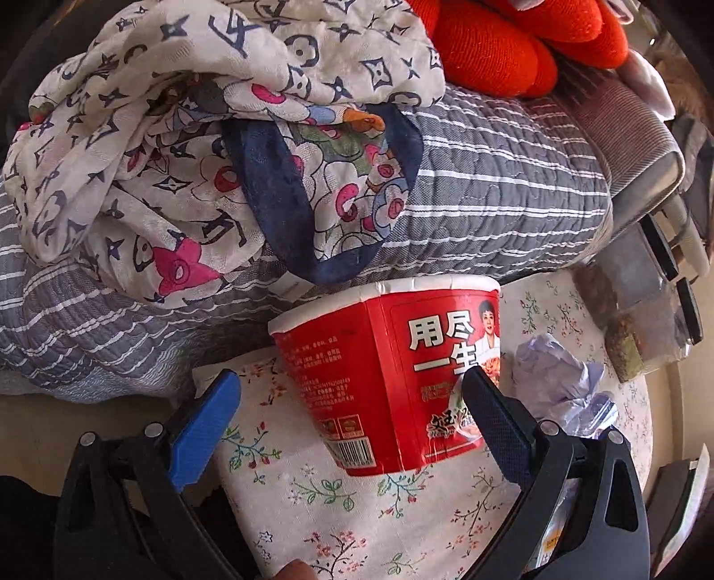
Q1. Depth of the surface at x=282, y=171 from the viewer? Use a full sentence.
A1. From where the picture was taken, the surface at x=282, y=171 is about 8.7 centimetres away.

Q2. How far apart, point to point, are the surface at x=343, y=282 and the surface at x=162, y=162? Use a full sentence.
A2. The actual distance between the surface at x=343, y=282 and the surface at x=162, y=162 is close to 10.5 centimetres.

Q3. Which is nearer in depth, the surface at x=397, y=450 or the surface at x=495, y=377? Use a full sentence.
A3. From the camera's viewpoint, the closer of the surface at x=397, y=450 and the surface at x=495, y=377 is the surface at x=397, y=450.

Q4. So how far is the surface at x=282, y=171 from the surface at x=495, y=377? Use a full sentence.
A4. Taking depth into account, the surface at x=282, y=171 and the surface at x=495, y=377 are 14.0 centimetres apart.

